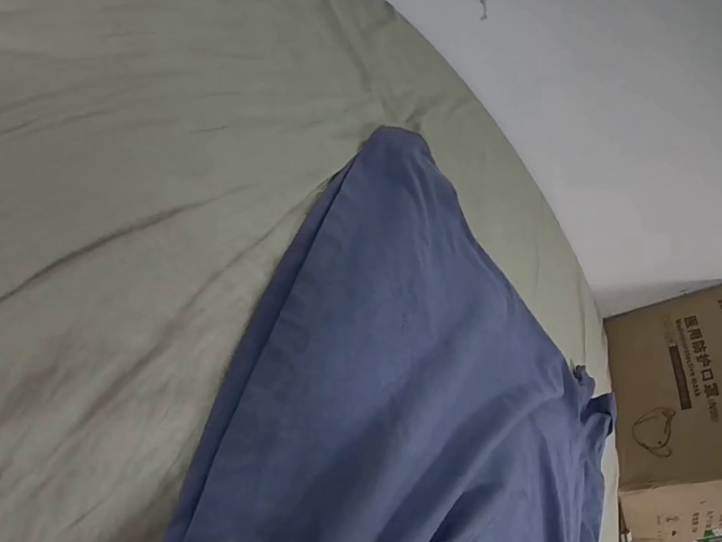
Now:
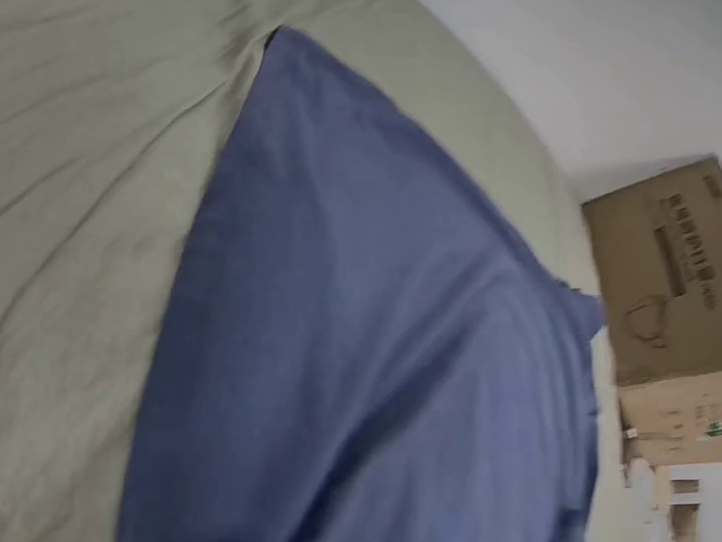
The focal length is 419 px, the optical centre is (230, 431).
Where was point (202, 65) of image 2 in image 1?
[341, 133]
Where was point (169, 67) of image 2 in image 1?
[318, 128]
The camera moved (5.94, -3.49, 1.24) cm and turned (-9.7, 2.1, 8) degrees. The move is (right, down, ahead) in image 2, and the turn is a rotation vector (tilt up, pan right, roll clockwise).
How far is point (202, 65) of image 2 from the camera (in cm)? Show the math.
Same point in image 1: (341, 133)
Lens distortion: too large to triangulate
Depth ≈ 20.7 cm
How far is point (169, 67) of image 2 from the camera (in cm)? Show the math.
Same point in image 1: (318, 128)
Lens distortion: too large to triangulate
Depth ≈ 19.6 cm
